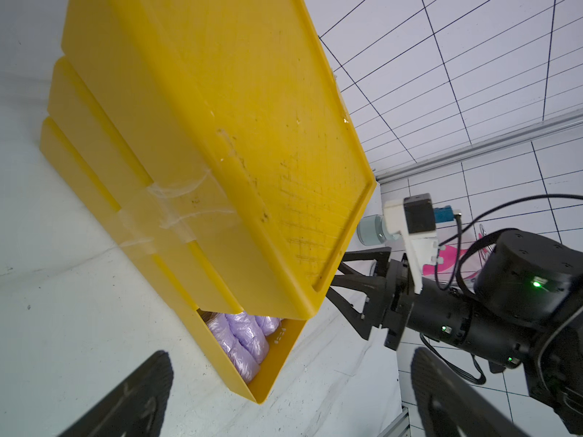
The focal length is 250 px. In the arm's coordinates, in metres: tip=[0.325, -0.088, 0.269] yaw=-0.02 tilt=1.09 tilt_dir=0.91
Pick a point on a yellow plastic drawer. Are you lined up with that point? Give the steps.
Yellow plastic drawer: at (208, 79)
Where the gripper would land if it went straight down: (100, 326)
Gap right in the image: about -0.028 m, after correcting for the viewing angle (in raw pixels, the point is right of the landing spot)
Gap up in the image: about 0.128 m
Image right, in the arm's axes = (cos(yaw), sin(yaw)) = (cos(-0.02), sin(-0.02)) = (1.000, -0.020)
Image up, in the arm's axes = (-sin(yaw), cos(yaw)) = (0.020, 1.000)
Move = gap right * image right + gap up * image up = -0.028 * (1.000, -0.020) + 0.128 * (0.020, 1.000) = (-0.025, 0.129) m
Target = tip + move = (0.325, -0.088) + (-0.025, 0.129) = (0.300, 0.041) m
Distance to move = sqrt((-0.025)^2 + 0.129^2) = 0.131 m
Lined up (within 0.02 m)? 0.131 >= 0.02, so no
